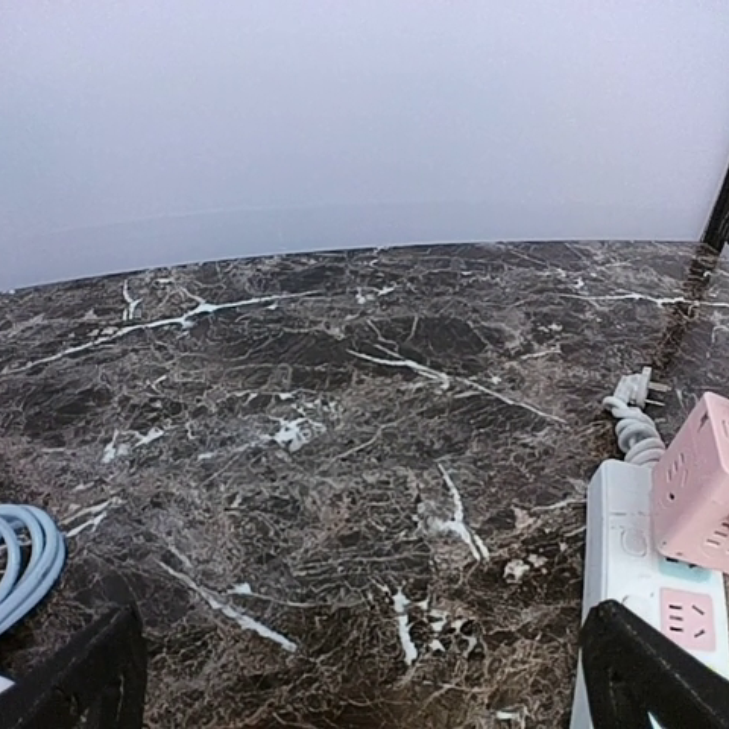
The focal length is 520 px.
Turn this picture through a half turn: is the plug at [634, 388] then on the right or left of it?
left
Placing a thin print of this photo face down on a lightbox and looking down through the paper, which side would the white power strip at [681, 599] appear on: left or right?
left
